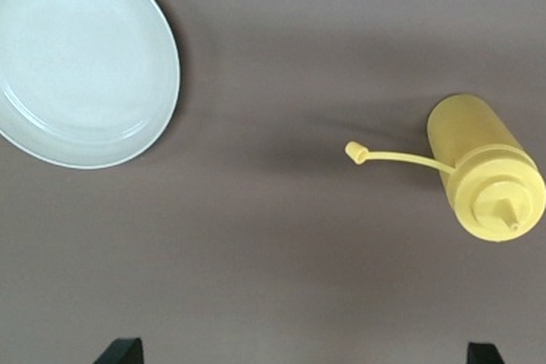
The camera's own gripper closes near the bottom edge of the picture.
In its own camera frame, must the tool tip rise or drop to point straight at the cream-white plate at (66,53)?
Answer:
up
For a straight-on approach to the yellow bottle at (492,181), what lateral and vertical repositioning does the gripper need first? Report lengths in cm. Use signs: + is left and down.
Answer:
[-10.7, -2.1]
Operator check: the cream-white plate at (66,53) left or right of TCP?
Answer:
left
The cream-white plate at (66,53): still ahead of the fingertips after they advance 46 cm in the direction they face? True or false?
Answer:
False
